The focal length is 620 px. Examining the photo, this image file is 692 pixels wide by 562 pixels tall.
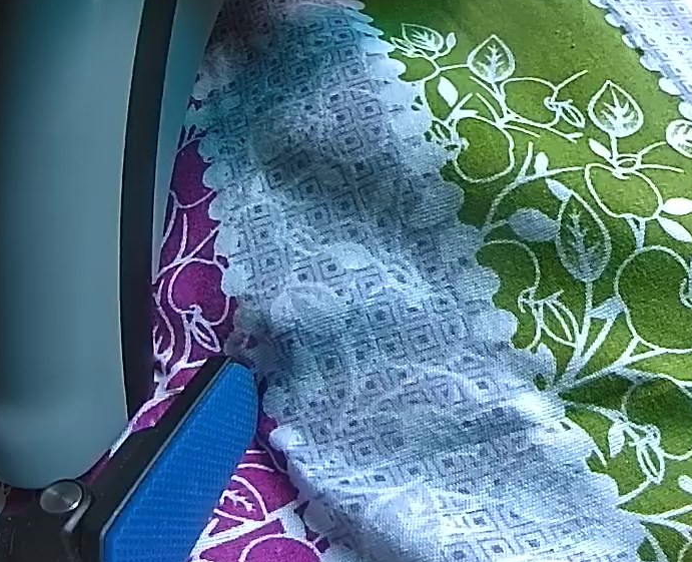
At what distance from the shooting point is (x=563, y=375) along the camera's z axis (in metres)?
0.102

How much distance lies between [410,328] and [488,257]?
2.0 cm

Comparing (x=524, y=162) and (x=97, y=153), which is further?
(x=524, y=162)

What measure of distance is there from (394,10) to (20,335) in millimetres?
114

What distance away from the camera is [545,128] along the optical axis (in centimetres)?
12.3

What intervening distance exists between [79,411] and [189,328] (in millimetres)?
36

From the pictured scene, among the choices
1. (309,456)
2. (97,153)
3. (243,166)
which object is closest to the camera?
(97,153)

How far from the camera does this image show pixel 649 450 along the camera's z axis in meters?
0.094

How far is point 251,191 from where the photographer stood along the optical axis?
12.7 cm

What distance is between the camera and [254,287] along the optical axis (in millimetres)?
118

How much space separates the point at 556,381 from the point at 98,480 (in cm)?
7.6

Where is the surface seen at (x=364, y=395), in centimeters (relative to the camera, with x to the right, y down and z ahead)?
(0.3, 2.0, 10.7)

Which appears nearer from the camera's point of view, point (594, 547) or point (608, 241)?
point (594, 547)

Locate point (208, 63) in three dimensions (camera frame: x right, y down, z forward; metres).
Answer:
(-0.036, -0.051, 0.142)

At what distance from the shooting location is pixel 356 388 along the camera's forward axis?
0.354ft

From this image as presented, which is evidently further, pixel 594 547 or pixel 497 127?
pixel 497 127

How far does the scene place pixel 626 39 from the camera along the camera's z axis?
0.442 ft

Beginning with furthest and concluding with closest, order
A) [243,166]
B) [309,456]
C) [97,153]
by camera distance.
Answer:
1. [243,166]
2. [309,456]
3. [97,153]

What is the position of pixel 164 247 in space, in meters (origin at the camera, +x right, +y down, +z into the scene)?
(-0.038, -0.006, 0.124)

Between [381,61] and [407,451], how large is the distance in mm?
86

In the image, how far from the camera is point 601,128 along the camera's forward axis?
4.80 inches

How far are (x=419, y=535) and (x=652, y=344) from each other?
0.054 meters

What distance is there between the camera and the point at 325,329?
4.46 inches
